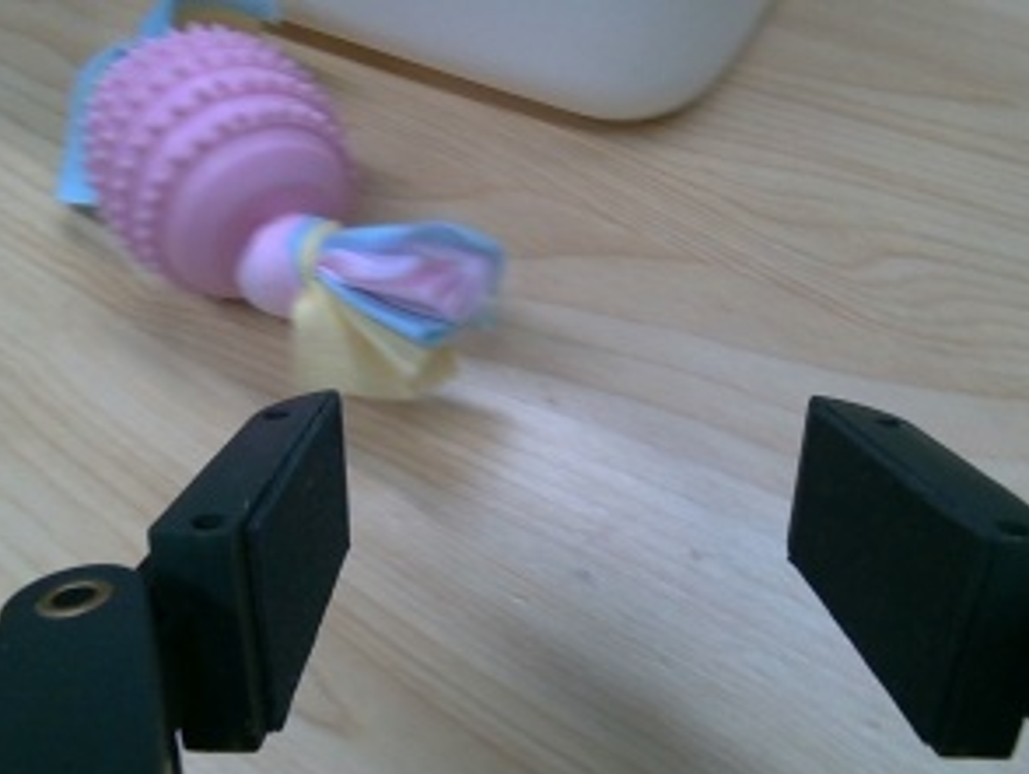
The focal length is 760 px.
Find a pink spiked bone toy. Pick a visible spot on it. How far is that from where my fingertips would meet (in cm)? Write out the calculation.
Where the fingertips would meet: at (569, 464), depth ≈ 11.2 cm
Pink spiked bone toy: at (215, 148), depth ≈ 14.6 cm
Ahead = object depth - fingertip depth = 14.6 - 11.2 = 3.4 cm
Right of the fingertips ≈ -6.6 cm
Down from the fingertips ≈ -5.9 cm
Distance = sqrt(ahead^2 + right^2 + down^2) = sqrt(3.4^2 + (-6.6)^2 + (-5.9)^2) = 9.5 cm
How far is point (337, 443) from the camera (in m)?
0.10
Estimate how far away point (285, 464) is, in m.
0.08
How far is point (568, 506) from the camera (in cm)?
16.1
